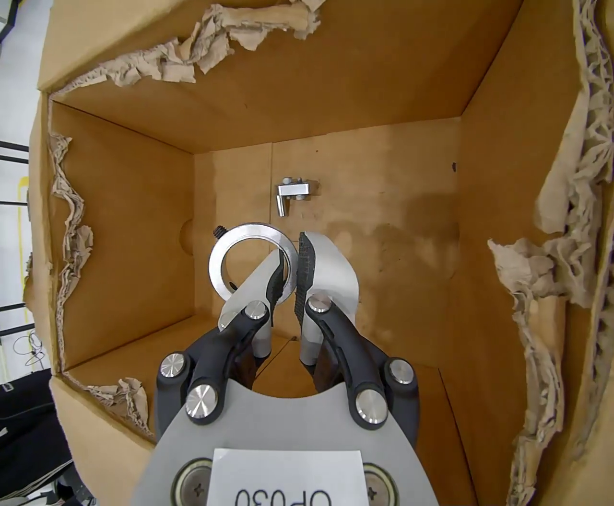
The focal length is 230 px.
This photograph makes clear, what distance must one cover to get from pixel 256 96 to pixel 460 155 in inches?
6.60

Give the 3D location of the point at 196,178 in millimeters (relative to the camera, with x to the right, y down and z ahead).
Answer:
(-126, -84, 295)

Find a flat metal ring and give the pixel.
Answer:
[249,229]

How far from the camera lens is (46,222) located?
6.60 inches

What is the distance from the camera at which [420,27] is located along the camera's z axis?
0.098 meters

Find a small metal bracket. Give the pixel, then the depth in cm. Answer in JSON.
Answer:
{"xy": [293, 189], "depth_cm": 22.3}

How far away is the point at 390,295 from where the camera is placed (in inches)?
8.53

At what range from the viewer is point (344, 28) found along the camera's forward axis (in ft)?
0.334

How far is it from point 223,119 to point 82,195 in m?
0.135

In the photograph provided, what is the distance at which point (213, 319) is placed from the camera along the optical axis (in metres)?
0.295

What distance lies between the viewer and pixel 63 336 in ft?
0.584

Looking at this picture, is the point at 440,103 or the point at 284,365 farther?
the point at 284,365

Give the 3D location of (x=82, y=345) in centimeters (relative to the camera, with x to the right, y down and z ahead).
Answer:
(-18.5, 8.9, 19.0)

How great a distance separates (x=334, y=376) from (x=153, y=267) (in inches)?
9.86

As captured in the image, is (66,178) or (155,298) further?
(155,298)

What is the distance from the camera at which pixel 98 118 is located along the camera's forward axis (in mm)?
191

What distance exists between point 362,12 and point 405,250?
0.175m

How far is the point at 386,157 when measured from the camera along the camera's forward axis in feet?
0.687

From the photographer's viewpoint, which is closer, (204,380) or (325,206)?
(204,380)
